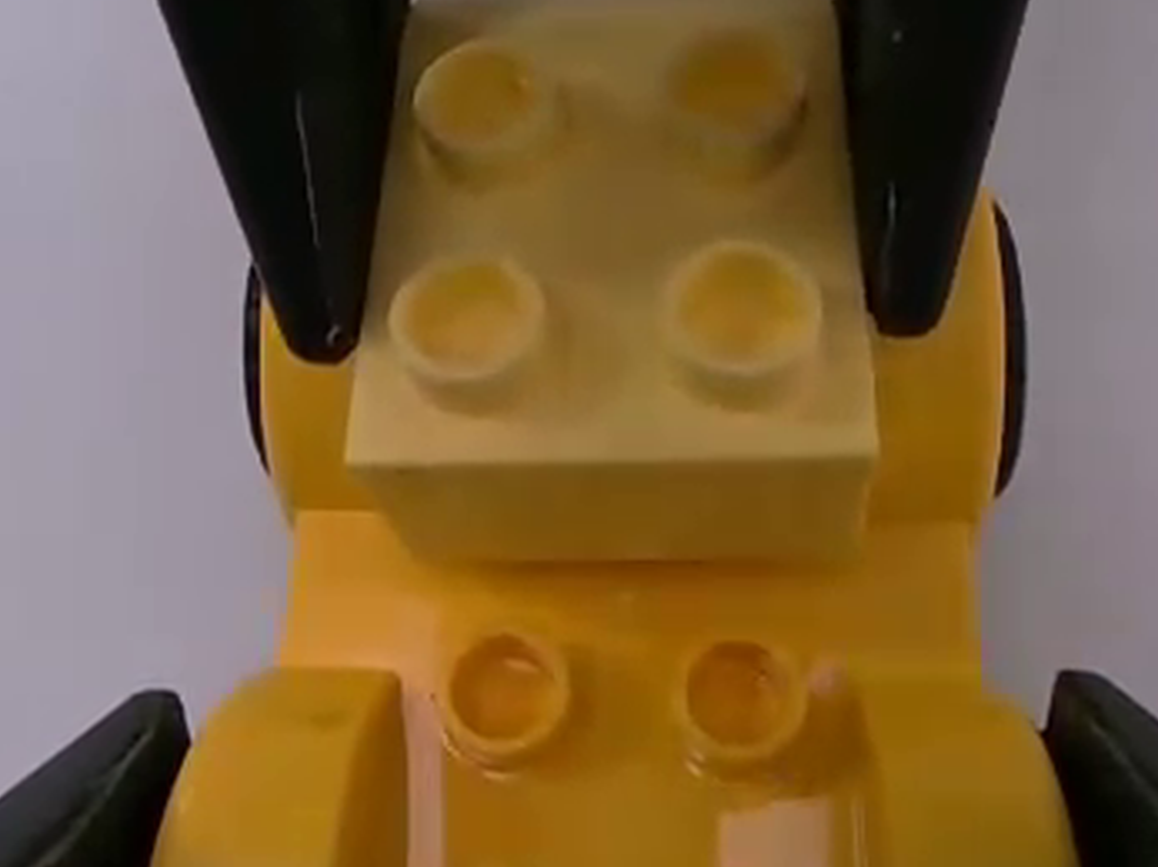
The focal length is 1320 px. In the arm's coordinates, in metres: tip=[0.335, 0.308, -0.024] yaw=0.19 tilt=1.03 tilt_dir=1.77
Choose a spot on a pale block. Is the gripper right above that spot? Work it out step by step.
Pale block: at (609, 285)
Where the gripper would land: (621, 765)
Error right in the image ~ 0.000 m
Error up in the image ~ 0.026 m
Image right, in the arm's axes = (cos(yaw), sin(yaw)) = (cos(0.19), sin(0.19)) = (0.982, 0.189)
Image up, in the arm's axes = (-sin(yaw), cos(yaw)) = (-0.189, 0.982)
Move = error right * image right + error up * image up = 0.000 * (0.982, 0.189) + 0.026 * (-0.189, 0.982) = (-0.005, 0.026) m
Goal = tip + move = (0.335, 0.308) + (-0.005, 0.026) = (0.330, 0.334) m
Length of the move = sqrt((-0.005)**2 + 0.026**2) = 0.026 m
Lined up (within 0.02 m)? 0.026 >= 0.02, so no
